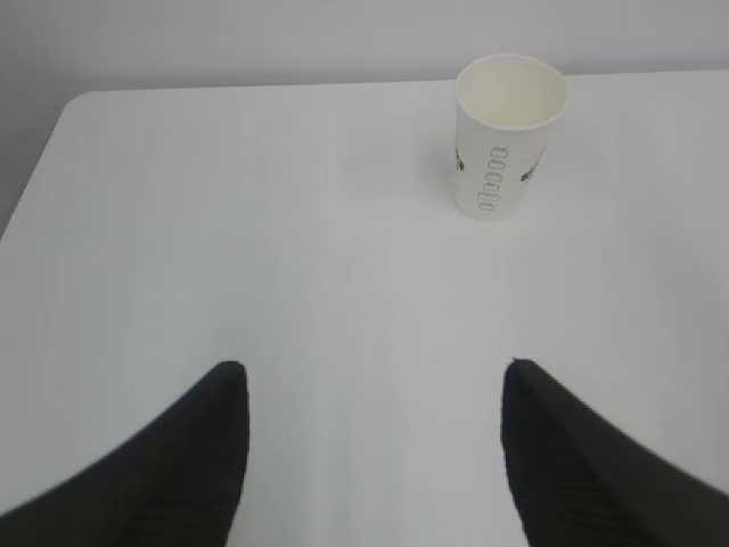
Q1. the paper cup at pixel 509,96, width
In m, please. No need to be exact.
A1. 0.07

Q2. If you measured the paper cup at pixel 509,96 with a tape, what would you get along its longest side, in m? No need to be exact.
A2. 0.13

Q3. i need the depth for the paper cup at pixel 509,96
In m, please. No need to be exact.
A3. 0.47

